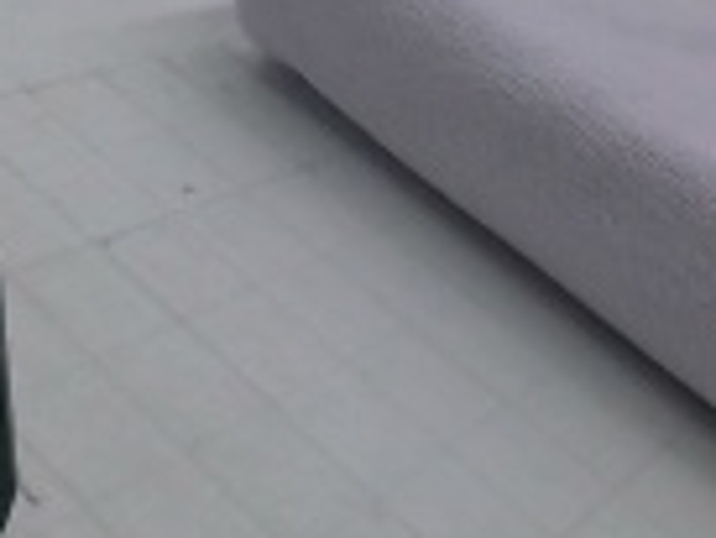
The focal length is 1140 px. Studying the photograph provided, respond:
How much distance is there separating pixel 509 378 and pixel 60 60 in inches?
4.90

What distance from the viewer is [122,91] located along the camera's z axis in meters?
0.252

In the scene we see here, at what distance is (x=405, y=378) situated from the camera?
20.4 cm

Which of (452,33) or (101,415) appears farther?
(452,33)

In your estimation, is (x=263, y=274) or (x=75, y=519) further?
(x=263, y=274)

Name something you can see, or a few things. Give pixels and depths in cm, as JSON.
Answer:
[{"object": "towel", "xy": [655, 138], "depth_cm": 21.9}]

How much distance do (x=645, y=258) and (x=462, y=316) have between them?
0.120ft

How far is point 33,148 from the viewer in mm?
224

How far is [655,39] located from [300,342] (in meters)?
0.125

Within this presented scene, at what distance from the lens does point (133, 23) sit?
27.9cm

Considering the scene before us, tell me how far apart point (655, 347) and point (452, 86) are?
6.6 centimetres

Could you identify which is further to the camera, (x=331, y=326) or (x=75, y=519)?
(x=331, y=326)

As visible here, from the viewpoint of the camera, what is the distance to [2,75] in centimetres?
24.1

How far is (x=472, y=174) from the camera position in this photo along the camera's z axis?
23.7 cm

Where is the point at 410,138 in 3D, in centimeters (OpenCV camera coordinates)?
(1.1, -2.8, 24.4)

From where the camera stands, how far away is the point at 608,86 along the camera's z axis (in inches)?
9.07

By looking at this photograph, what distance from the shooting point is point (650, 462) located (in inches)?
8.21

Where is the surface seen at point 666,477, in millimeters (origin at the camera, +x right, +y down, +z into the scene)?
(55, 37, 206)
